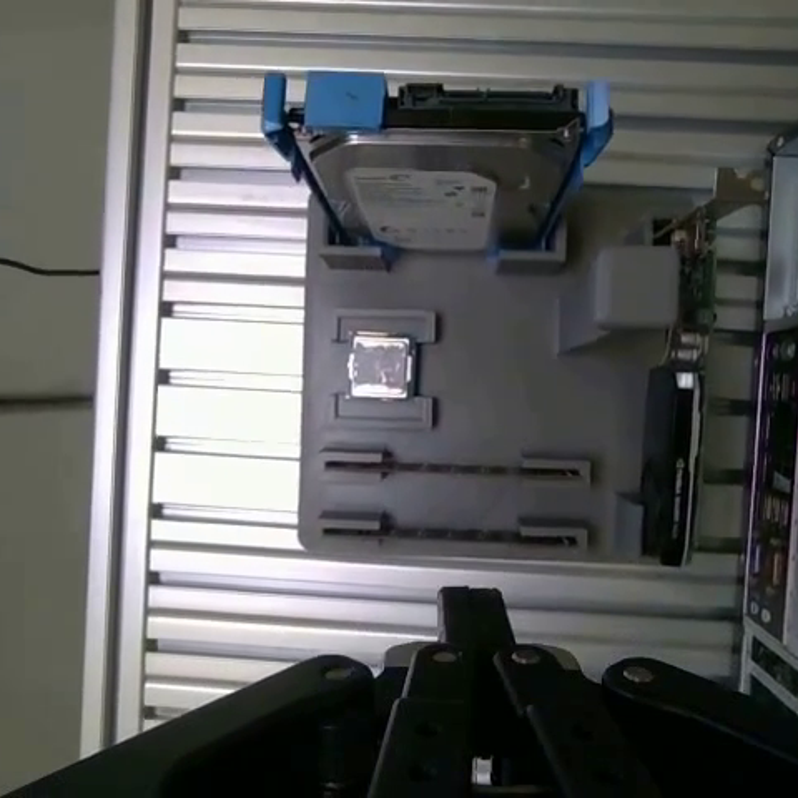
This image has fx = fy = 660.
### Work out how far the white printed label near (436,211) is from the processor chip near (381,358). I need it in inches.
4

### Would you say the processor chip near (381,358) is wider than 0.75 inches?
Yep

